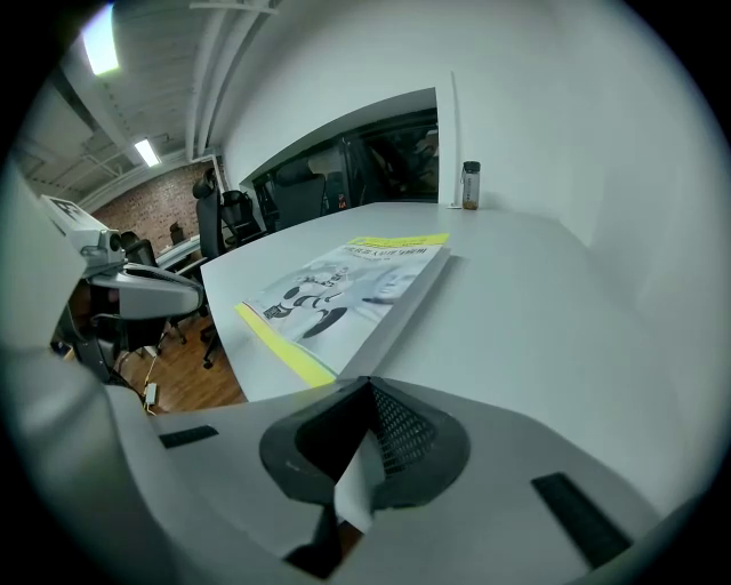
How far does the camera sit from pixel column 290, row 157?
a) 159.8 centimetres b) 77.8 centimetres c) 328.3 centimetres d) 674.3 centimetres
a
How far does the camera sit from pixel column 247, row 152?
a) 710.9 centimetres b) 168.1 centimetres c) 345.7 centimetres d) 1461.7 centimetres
b
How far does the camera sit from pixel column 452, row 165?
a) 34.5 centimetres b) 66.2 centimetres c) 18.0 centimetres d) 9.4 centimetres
b
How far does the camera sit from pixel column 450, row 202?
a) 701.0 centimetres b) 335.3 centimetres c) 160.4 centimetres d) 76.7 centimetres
d
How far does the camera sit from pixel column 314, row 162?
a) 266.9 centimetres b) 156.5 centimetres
b
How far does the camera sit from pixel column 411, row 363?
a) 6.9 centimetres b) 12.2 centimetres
b
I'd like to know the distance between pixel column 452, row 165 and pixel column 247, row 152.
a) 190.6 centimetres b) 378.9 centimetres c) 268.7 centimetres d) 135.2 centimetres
c
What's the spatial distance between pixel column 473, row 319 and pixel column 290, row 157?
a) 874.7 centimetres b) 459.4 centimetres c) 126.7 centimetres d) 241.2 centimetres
d
